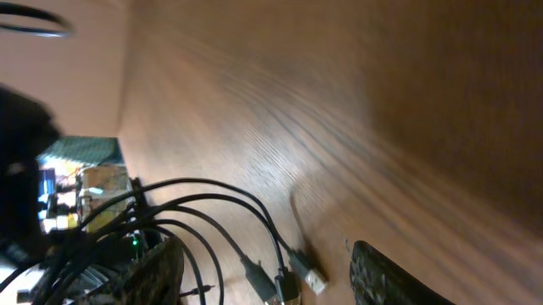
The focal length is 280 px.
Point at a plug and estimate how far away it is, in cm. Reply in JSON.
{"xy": [304, 268], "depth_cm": 19.1}
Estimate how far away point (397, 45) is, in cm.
14.6
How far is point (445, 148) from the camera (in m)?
0.126
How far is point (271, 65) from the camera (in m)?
0.236
